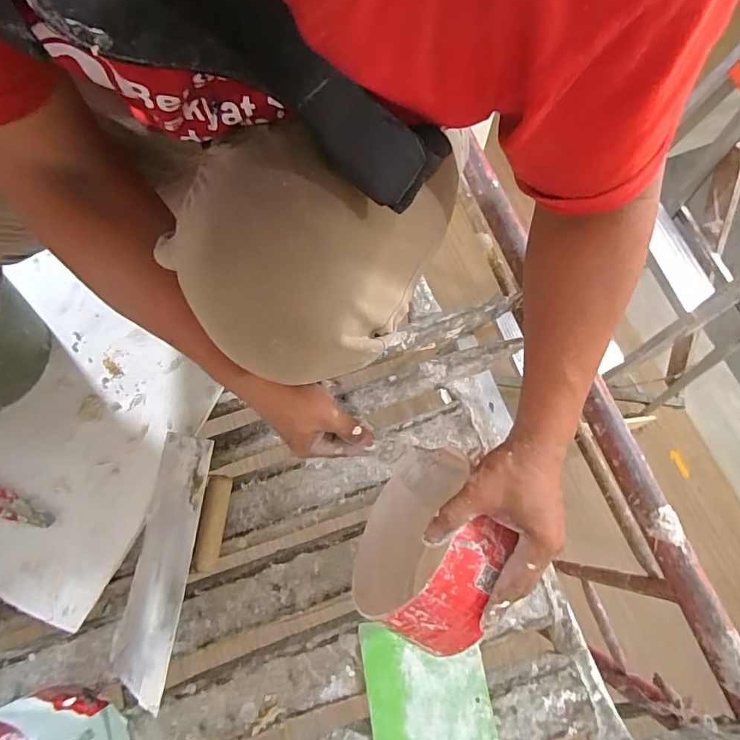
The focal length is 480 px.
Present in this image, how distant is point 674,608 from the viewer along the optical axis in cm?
189.9

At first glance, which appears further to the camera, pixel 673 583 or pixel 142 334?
pixel 142 334

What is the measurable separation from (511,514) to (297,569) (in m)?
0.28

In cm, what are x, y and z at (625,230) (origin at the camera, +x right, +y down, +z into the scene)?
(19.1, -10.5, 36.1)

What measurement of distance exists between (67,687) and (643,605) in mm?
2053

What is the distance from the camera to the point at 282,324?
26.4 cm

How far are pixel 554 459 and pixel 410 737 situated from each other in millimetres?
339

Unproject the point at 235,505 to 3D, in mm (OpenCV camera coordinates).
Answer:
(-165, 163, 594)

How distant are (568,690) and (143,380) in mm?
598

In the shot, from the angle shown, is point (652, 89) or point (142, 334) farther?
point (142, 334)

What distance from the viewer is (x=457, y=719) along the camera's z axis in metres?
0.52

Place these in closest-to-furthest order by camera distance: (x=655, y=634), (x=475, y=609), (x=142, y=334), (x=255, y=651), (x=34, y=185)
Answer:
1. (x=34, y=185)
2. (x=475, y=609)
3. (x=255, y=651)
4. (x=142, y=334)
5. (x=655, y=634)

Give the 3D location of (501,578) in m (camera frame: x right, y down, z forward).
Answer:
(0.105, 0.167, 0.403)

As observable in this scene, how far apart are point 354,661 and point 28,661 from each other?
35.9cm

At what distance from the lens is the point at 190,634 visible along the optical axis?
0.55m

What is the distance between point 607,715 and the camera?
52.2cm

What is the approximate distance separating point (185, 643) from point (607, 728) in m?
0.45

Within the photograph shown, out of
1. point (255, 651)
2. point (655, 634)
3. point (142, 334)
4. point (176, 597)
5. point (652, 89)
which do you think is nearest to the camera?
point (652, 89)

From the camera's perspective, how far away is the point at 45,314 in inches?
24.76

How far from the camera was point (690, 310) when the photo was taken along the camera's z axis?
36.38 inches

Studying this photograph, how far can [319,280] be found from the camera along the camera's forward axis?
0.838 feet

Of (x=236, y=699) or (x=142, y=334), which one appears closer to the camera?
(x=236, y=699)

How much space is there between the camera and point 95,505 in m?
0.57
